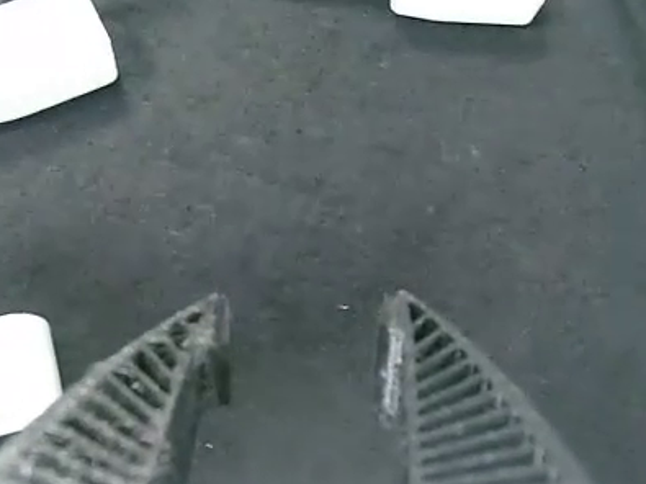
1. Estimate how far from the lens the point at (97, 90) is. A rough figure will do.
23 cm.
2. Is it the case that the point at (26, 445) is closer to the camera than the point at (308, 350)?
Yes.
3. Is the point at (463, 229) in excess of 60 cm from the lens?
No.
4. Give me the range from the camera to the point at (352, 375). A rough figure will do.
21 cm.
